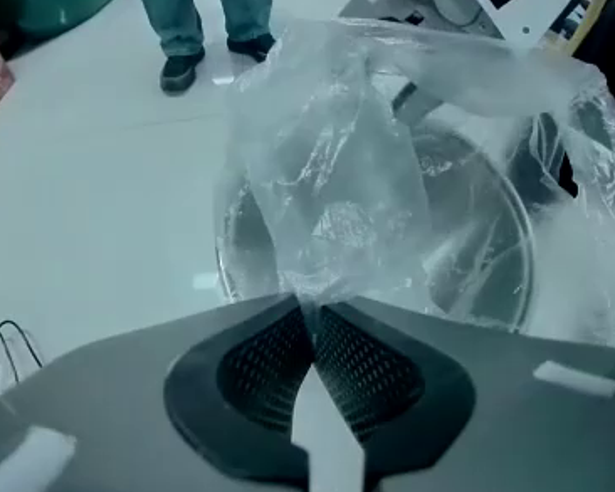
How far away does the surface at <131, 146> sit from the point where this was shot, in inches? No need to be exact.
Its depth is about 21 in.
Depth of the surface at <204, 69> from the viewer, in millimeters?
658 mm.
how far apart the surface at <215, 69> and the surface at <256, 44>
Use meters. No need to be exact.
~0.16 m
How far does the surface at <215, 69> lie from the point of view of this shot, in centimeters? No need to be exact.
I'd say 66 cm.
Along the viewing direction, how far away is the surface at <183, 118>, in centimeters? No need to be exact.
Close to 58 cm.
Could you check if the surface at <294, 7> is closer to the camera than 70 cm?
No
